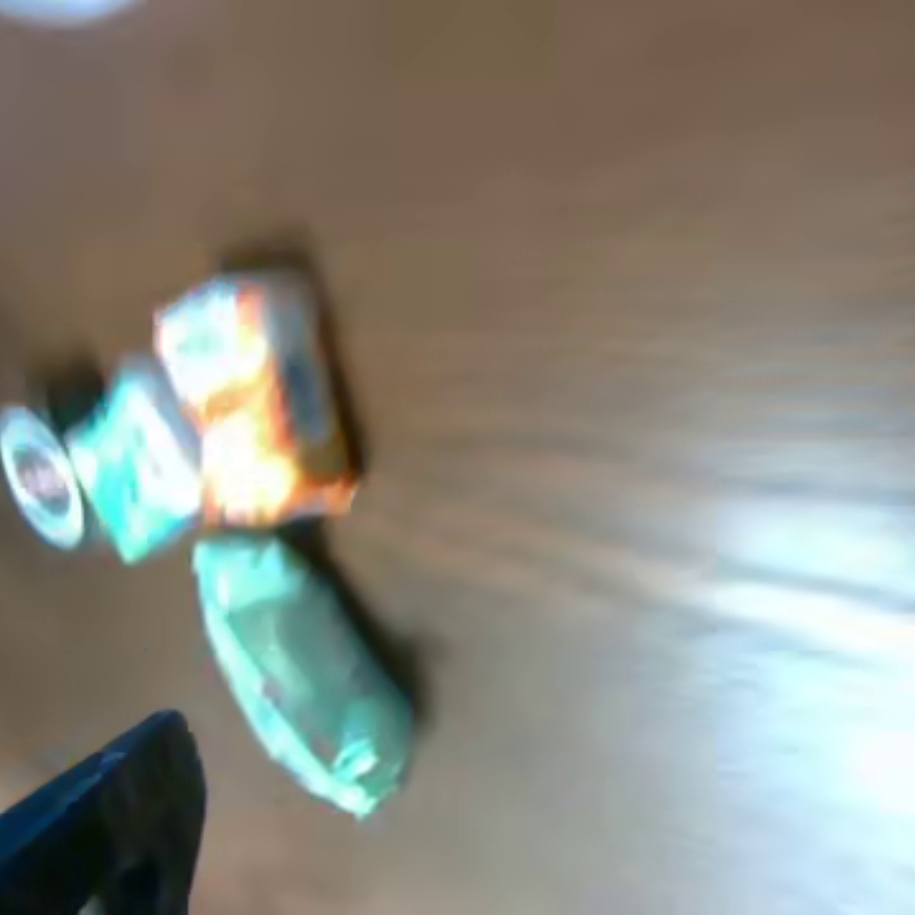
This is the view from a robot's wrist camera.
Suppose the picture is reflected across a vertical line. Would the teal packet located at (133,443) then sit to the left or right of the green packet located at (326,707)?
right
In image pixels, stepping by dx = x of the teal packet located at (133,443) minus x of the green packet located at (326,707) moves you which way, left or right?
left
